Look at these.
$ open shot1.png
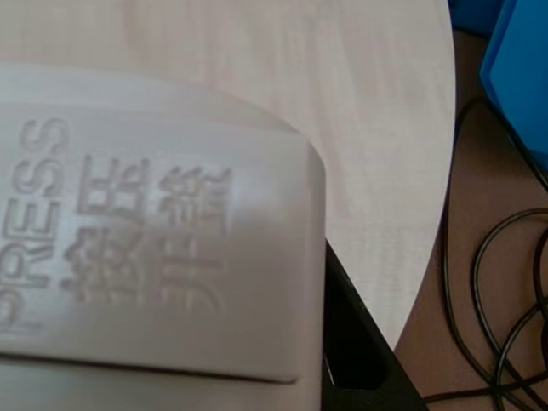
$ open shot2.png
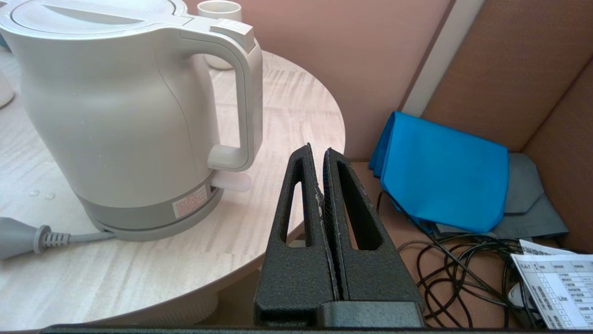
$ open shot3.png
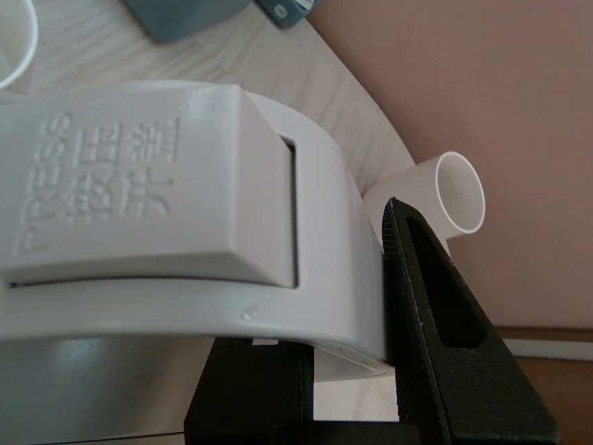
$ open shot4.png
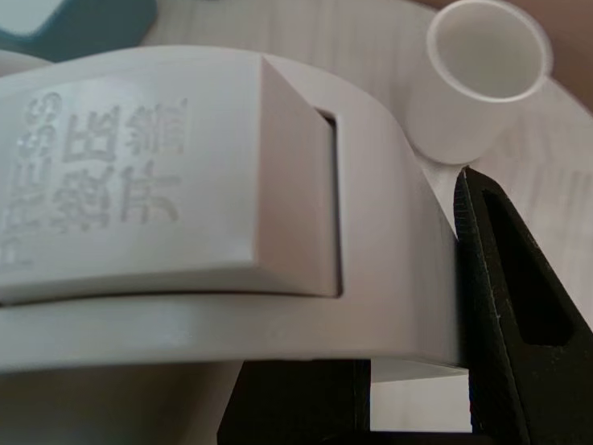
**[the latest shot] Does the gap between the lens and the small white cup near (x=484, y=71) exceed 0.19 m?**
Yes

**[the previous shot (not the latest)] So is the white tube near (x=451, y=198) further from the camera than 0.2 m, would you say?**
Yes

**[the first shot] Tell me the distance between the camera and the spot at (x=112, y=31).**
Roughly 0.252 m

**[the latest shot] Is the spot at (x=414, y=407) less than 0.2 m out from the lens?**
No

